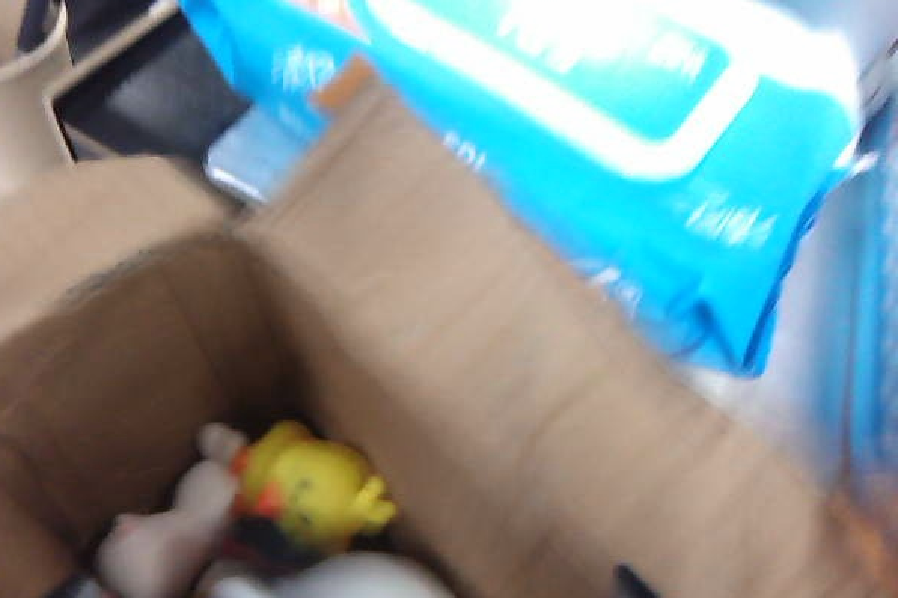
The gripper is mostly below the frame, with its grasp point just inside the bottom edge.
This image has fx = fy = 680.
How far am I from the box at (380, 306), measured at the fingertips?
It measures 9.2 centimetres.

